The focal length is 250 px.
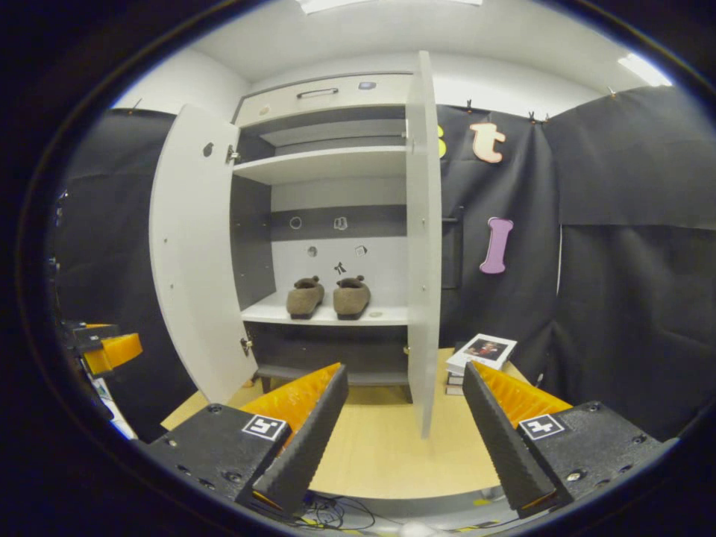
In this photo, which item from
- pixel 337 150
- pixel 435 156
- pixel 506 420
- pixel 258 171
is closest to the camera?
pixel 506 420

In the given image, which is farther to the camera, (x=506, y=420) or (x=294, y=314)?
(x=294, y=314)

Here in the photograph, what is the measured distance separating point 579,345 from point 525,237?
0.68 meters

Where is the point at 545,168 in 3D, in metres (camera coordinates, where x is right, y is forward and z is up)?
(0.913, 0.830, 0.603)

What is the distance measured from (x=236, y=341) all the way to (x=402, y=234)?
0.65 meters

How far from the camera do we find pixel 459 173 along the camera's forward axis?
3.197ft

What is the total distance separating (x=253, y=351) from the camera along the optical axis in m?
0.63

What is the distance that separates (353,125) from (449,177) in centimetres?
56.7

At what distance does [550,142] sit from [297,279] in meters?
1.46

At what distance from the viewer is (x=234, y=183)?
56.8 centimetres

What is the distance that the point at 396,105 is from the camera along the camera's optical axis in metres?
0.49

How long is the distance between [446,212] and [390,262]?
16.91 inches

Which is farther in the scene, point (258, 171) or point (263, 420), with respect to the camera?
point (258, 171)

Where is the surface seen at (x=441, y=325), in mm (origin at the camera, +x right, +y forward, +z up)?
(385, 1037, -304)

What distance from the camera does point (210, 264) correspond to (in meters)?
0.49

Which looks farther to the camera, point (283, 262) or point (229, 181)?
point (283, 262)

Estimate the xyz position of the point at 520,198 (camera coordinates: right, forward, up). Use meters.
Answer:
(0.766, 0.918, 0.403)

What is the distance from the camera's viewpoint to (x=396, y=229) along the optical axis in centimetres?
80.4

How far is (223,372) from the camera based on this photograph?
0.47m

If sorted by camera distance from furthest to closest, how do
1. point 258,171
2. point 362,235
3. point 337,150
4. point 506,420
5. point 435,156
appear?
point 362,235 → point 258,171 → point 337,150 → point 435,156 → point 506,420

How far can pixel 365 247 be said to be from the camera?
2.720ft

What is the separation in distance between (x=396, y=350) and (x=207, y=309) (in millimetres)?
577

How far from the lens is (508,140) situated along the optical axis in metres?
0.90
